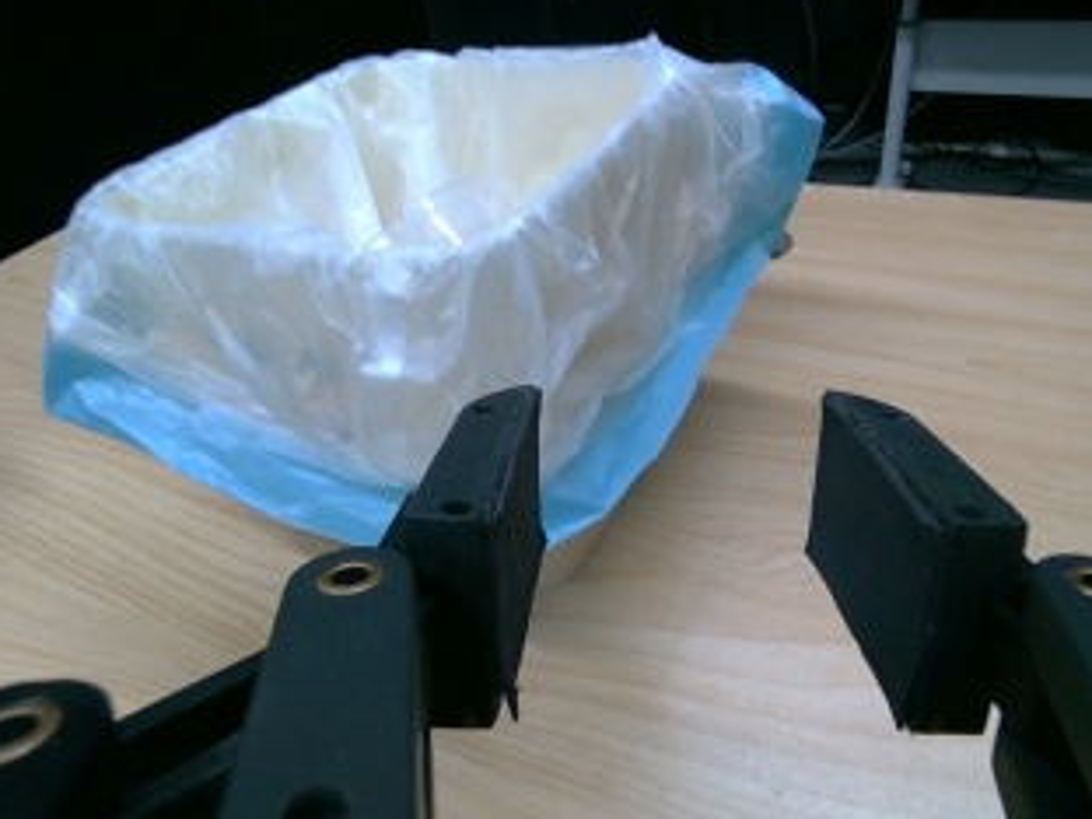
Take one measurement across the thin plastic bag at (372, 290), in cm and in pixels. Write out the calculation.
Actual span ≈ 22.7 cm
Opposite edges: (54, 290), (747, 290)
Span in the image = 747 − 54 = 693 px
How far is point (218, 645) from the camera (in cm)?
28.1
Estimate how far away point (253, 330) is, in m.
0.208
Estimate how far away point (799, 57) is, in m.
1.931
